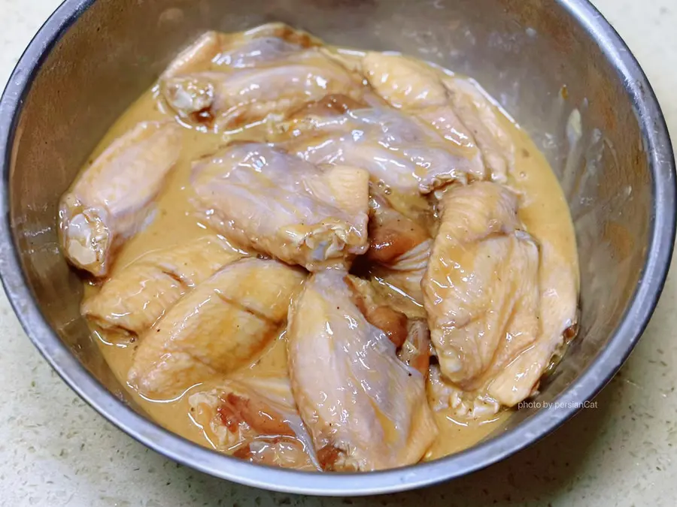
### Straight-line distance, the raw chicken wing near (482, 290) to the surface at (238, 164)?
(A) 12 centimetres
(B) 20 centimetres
A

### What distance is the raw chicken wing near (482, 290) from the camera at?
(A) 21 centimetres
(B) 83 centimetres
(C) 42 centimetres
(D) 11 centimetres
C

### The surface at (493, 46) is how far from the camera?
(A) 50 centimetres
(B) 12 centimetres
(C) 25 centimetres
A

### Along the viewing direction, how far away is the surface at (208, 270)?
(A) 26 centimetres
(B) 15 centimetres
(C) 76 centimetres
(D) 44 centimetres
D

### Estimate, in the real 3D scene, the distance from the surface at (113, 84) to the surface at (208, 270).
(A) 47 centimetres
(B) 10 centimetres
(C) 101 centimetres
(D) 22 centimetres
B

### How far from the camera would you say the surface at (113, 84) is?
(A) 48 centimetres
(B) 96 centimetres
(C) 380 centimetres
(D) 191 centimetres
A

